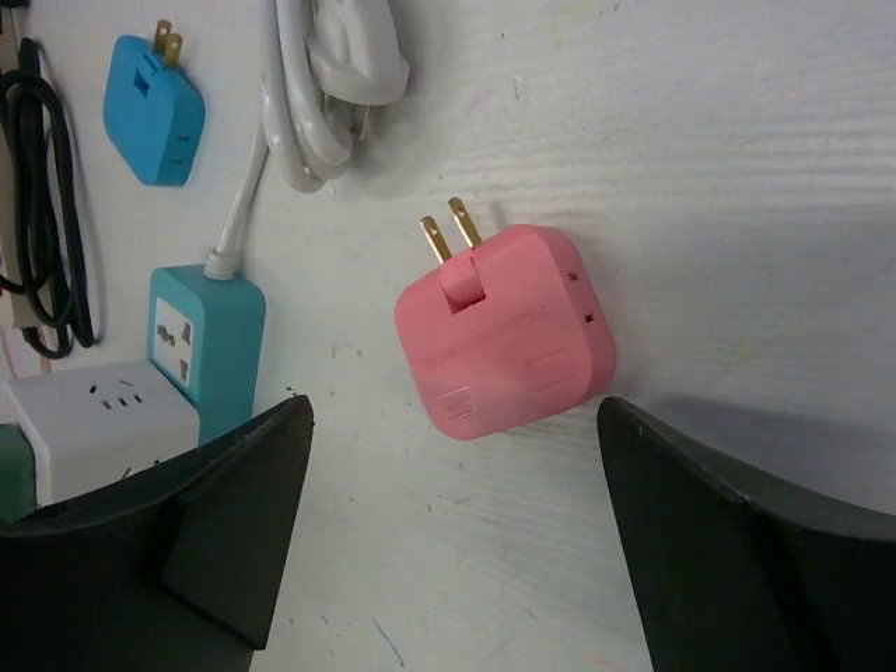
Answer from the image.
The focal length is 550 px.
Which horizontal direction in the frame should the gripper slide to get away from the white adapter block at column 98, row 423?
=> right
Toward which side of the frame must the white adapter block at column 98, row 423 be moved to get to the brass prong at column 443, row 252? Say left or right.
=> right
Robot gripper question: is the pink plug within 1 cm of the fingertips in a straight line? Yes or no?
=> no
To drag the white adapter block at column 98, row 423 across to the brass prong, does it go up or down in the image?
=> up
